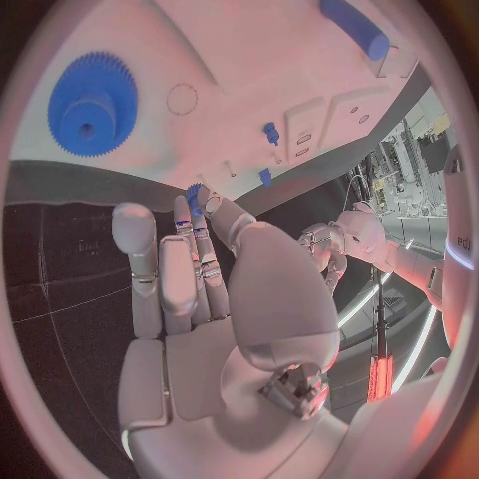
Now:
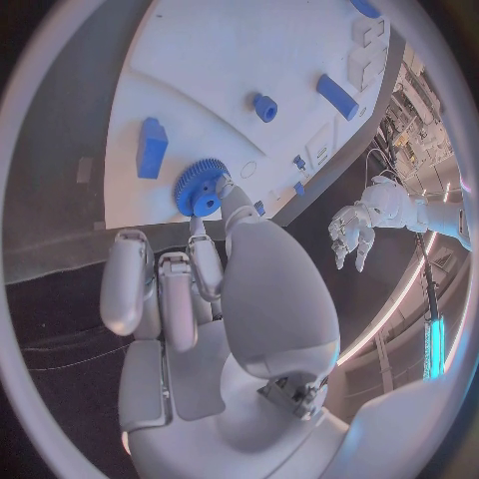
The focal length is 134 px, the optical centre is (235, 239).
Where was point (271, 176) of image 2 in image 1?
[227, 134]
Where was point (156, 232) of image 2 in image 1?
[49, 168]
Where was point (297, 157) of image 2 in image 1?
[271, 124]
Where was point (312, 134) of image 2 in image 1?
[299, 100]
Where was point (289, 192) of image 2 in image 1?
[252, 176]
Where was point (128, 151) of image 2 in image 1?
out of view
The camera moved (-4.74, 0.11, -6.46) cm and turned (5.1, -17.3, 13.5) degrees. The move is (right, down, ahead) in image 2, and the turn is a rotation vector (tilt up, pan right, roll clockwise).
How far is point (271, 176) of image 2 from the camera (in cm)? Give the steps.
Same point in image 1: (227, 134)
Lens distortion: too large to triangulate
Estimated depth ≈ 20.0 cm
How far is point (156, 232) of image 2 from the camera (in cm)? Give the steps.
Same point in image 1: (49, 168)
Lens distortion: too large to triangulate
Estimated depth ≈ 15.0 cm
